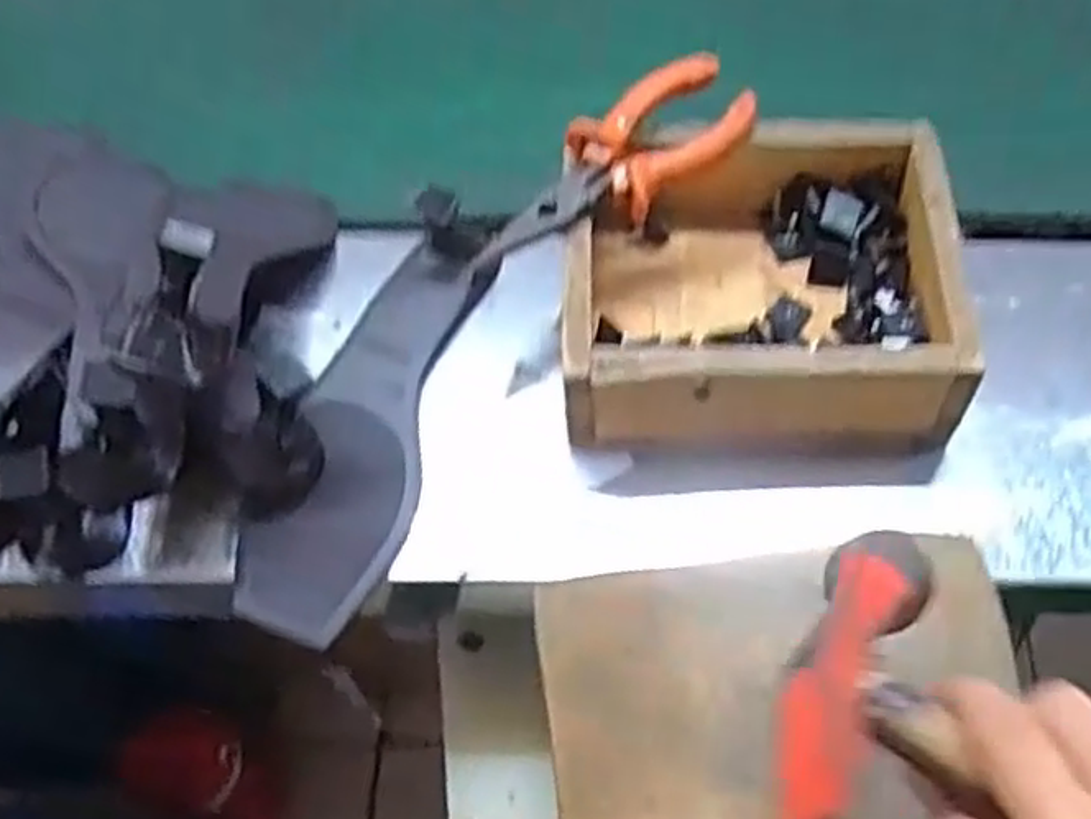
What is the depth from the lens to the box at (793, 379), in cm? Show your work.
Edges: (560, 311), (975, 313)
Physical size across the view ≈ 20.0 cm
Apparent size = √((975 − 560)² + (313 − 311)²) = 415 px
Focal length ≈ 1050 px
Depth = focal length × physical size ÷ apparent size = 1050 × 20.0 ÷ 415 = 50.6 cm
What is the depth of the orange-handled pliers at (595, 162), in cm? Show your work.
Edges: (472, 271), (719, 61)
Physical size across the view ≈ 14.7 cm
Apparent size = √((719 − 472)² + (271 − 61)²) = 324 px
Depth = focal length × physical size ÷ apparent size = 1050 × 14.7 ÷ 324 = 47.6 cm
